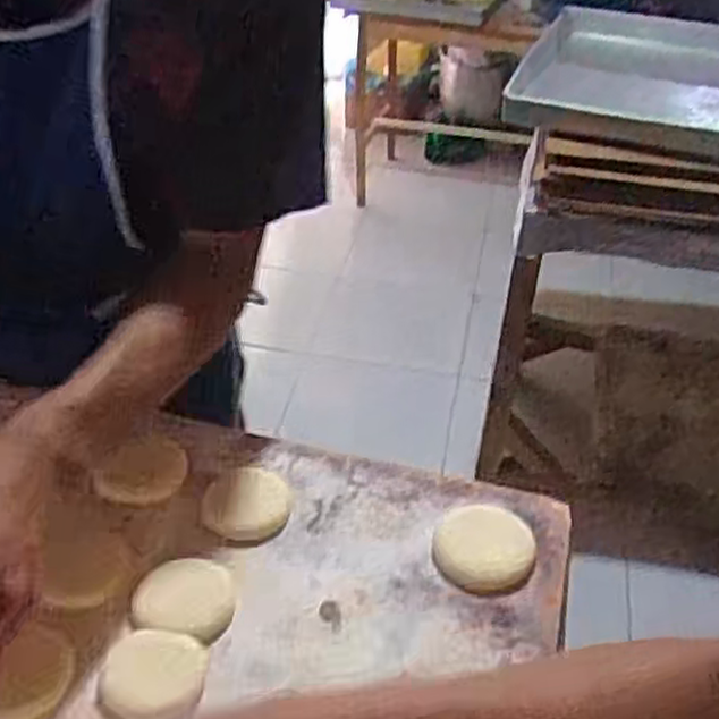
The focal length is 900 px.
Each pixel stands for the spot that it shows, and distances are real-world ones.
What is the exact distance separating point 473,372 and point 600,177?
1113 millimetres

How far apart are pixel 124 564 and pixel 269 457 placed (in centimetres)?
14.4

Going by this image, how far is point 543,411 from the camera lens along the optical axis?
218.7 cm

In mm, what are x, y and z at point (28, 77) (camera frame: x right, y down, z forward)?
(-223, -190, 595)

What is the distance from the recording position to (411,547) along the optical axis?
0.630 m

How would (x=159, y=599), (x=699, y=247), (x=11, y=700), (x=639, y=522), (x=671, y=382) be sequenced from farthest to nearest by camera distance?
(x=671, y=382)
(x=639, y=522)
(x=699, y=247)
(x=159, y=599)
(x=11, y=700)

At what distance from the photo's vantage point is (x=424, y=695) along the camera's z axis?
409 mm

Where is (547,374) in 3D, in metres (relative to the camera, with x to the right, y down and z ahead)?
(0.463, 0.038, 2.232)

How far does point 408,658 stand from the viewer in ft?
1.861

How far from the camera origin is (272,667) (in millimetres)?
554

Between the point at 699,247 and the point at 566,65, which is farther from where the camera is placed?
the point at 566,65

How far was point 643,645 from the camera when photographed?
43.2 cm

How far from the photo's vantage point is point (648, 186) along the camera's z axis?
1452 millimetres

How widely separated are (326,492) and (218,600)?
0.126m

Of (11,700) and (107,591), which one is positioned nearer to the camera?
(11,700)

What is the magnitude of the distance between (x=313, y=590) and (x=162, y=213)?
1.299 ft

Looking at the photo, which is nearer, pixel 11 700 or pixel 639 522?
pixel 11 700

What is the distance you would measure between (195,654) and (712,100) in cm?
146.8

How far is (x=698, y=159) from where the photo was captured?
1.476 metres

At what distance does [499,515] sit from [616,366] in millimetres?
1645

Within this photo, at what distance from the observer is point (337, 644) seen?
571 millimetres

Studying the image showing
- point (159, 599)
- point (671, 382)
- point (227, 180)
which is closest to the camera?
point (159, 599)

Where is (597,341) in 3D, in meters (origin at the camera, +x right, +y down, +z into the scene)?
(0.596, -0.044, 2.277)
